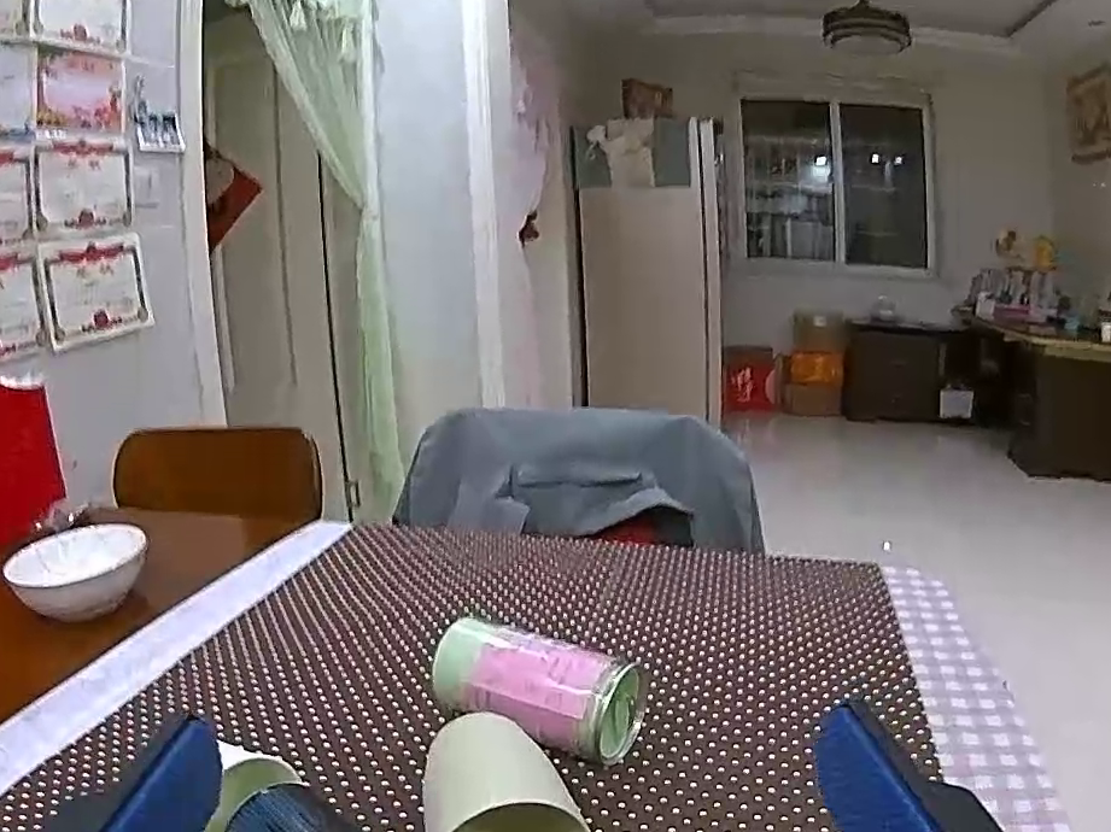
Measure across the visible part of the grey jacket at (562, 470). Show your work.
Actual size ≈ 48.5 cm
Endpoints: (414, 459), (753, 485)
Size in the image = sqrt((753 - 414)^2 + (485 - 459)^2) = 340 px
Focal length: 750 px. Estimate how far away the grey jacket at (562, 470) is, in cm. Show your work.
Distance from the camera = focal length * actual size / size in the image = 750 * 48.5 / 340 = 107.0 cm
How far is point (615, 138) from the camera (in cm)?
342.1
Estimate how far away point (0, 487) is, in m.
0.873
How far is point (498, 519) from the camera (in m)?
1.008
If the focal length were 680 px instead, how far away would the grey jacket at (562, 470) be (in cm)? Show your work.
Distance from the camera = focal length * actual size / size in the image = 680 * 48.5 / 340 = 97.0 cm
